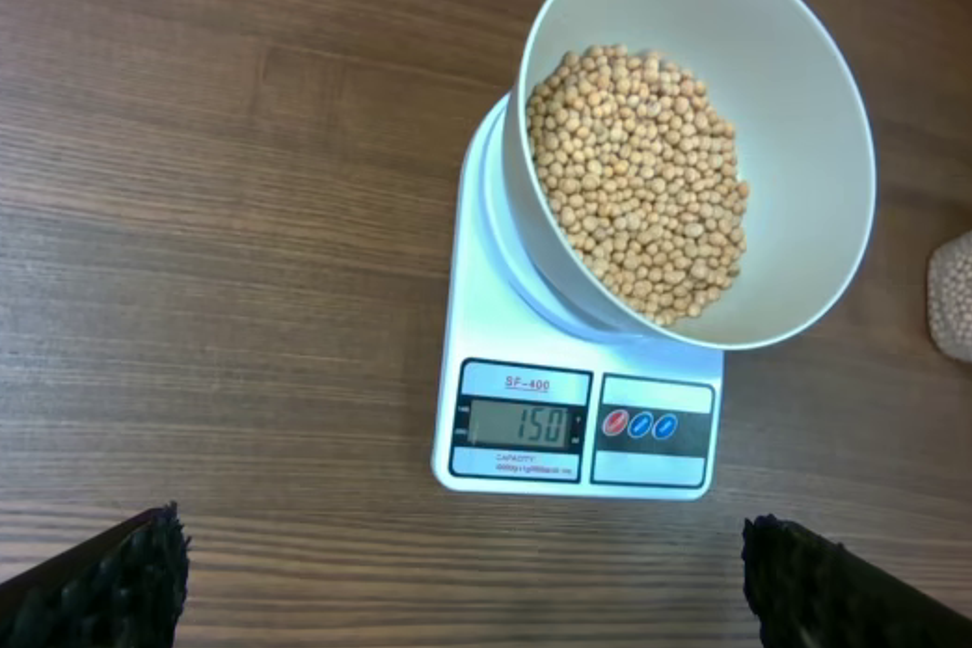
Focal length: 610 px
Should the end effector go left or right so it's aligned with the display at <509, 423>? Right
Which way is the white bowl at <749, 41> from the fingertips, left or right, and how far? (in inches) Right by 4.9 inches
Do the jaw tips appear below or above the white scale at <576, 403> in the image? Below
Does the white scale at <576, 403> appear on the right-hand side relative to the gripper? Yes
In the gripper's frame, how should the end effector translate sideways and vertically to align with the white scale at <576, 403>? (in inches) Right by 1.8 inches; down by 3.5 inches
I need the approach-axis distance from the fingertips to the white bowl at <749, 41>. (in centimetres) 23.7 centimetres
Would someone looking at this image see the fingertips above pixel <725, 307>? No
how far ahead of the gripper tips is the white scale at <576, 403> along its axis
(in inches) 7.1 inches
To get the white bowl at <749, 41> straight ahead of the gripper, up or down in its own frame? Up
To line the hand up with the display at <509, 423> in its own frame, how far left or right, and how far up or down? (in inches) Right by 0.5 inches; down by 3.6 inches
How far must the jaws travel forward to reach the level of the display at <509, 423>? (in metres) 0.167 metres
